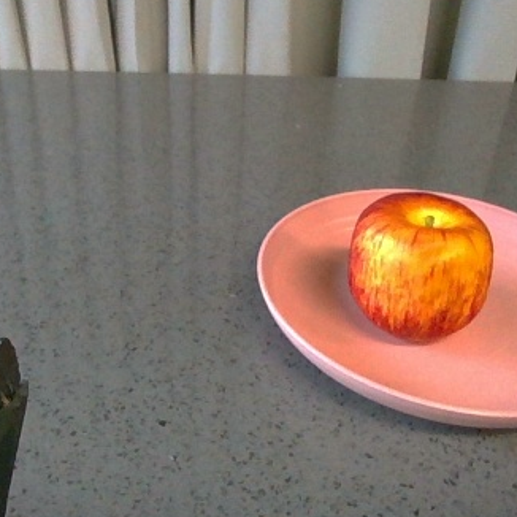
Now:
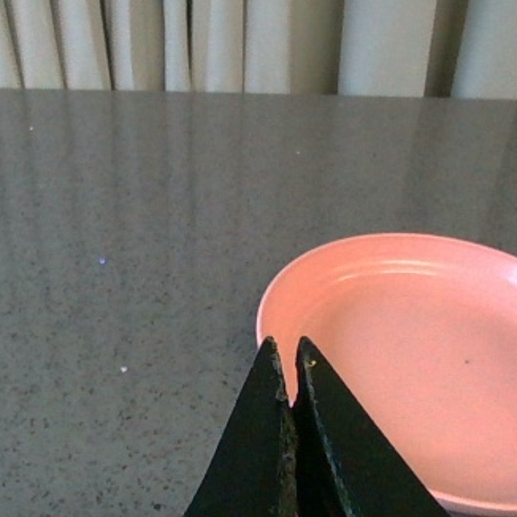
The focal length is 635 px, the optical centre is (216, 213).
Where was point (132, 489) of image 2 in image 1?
[138, 408]
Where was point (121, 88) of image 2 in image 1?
[125, 69]
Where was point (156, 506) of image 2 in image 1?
[161, 422]
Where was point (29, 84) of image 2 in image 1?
[36, 66]
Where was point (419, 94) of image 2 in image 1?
[416, 76]
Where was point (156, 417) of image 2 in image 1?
[160, 348]
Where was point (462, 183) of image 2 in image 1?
[457, 154]
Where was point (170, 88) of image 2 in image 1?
[173, 69]
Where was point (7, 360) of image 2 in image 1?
[17, 300]
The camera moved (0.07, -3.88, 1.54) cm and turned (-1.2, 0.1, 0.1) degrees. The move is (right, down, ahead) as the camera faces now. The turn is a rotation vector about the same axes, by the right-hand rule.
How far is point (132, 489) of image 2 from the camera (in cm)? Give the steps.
Same point in image 1: (138, 408)
Lens distortion: small
Without the rotation = (138, 408) rotated by (1.2, -0.1, -0.1) degrees = (138, 394)
Shift in y = 394 - 489 = -95 px
Pixels from centre = 394 - 213 = 181 px
Depth = (focal length · move down - pixels from centre · move ahead) / shift = (635 · (-3.88) - 181 · 1.54) / (-95) = (-2463.8 - 278.74) / (-95) = -2742.54 / (-95) = 28.9 cm
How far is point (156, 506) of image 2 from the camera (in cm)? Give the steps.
Same point in image 1: (161, 422)
Lens distortion: small
Without the rotation = (161, 422) rotated by (1.2, -0.1, -0.1) degrees = (161, 407)
Shift in y = 407 - 506 = -99 px
Pixels from centre = 407 - 213 = 194 px
Depth = (focal length · move down - pixels from centre · move ahead) / shift = (635 · (-3.88) - 194 · 1.54) / (-99) = (-2463.8 - 298.76) / (-99) = -2762.56 / (-99) = 27.9 cm
